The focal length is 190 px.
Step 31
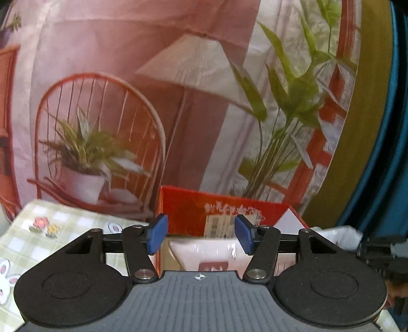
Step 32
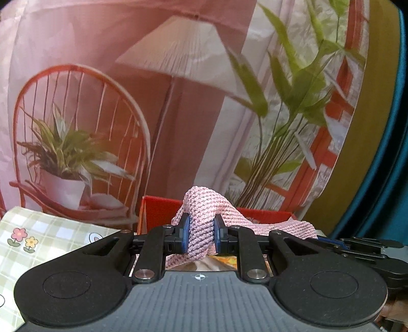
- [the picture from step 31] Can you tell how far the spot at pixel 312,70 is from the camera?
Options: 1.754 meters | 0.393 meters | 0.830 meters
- 0.393 meters
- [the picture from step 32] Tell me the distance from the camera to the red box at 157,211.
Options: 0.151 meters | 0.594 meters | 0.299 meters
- 0.299 meters
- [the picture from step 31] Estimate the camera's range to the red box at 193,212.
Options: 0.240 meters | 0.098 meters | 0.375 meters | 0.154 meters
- 0.375 meters
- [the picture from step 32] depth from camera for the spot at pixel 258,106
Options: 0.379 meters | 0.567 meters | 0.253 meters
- 0.379 meters
